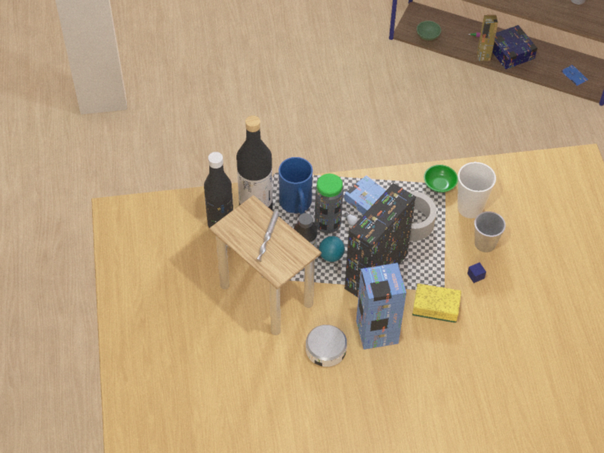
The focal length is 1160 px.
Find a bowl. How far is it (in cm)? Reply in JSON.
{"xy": [440, 178], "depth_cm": 266.6}
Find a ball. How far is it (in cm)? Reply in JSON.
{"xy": [331, 248], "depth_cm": 249.1}
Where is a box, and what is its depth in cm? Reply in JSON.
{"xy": [380, 306], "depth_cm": 227.6}
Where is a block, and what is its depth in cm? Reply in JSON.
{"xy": [476, 272], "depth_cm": 248.8}
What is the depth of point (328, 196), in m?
2.465
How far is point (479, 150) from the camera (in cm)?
393.4
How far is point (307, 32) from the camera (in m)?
4.249
